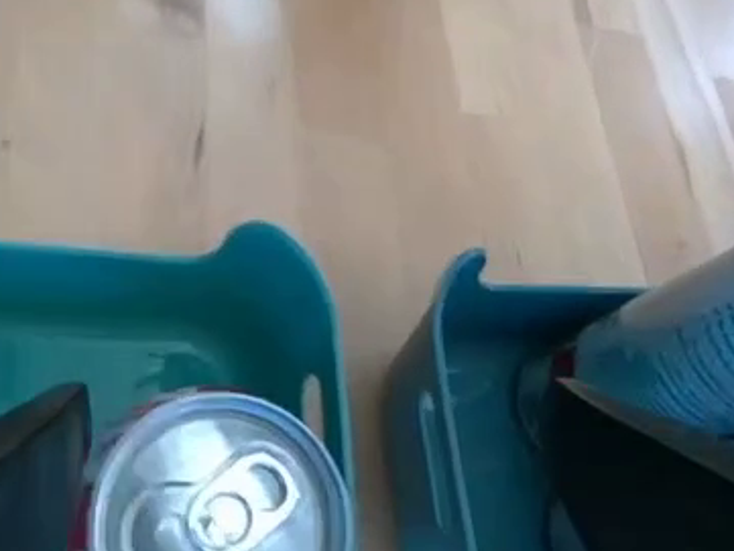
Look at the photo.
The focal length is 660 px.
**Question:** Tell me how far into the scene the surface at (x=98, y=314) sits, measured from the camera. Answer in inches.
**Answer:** 9.9 inches

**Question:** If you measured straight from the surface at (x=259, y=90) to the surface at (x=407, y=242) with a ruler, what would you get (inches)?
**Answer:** 4.3 inches

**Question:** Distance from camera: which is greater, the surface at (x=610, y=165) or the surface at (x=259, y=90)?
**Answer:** the surface at (x=610, y=165)

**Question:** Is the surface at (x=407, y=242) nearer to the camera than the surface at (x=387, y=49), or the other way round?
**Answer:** the surface at (x=407, y=242)

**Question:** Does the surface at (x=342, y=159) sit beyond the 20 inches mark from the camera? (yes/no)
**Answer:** no

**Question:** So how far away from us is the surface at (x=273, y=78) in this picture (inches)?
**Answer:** 13.8 inches

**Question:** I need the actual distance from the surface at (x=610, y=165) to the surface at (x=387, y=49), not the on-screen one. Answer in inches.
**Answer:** 5.7 inches

